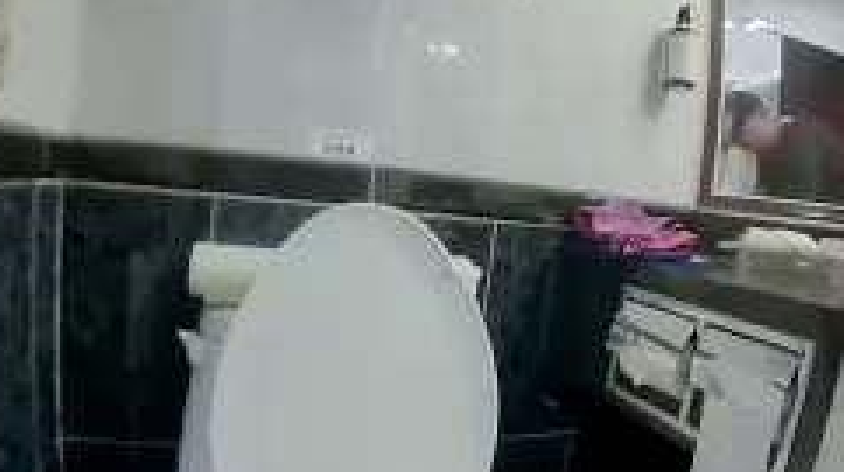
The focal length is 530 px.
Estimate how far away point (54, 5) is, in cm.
57.0
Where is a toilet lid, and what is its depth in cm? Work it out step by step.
Position in the image: (351, 372)
Endpoints: (220, 369), (488, 342)
Size in pixels = √((488 - 220)² + (369 - 342)²) = 269 px
Real size ≈ 32.8 cm
Distance = focal length × real size / size in pixels = 530 × 32.8 / 269 = 64.6 cm
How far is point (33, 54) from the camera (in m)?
0.534
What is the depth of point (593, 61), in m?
0.918
